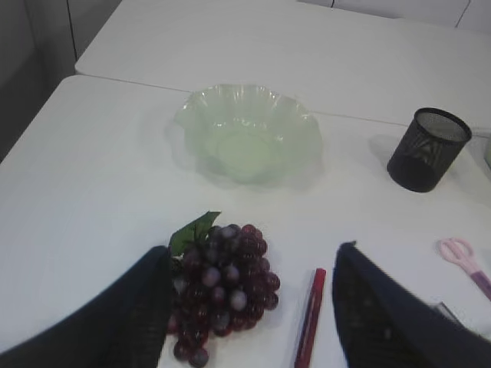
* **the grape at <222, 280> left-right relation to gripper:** left
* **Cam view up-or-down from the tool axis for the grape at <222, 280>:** down
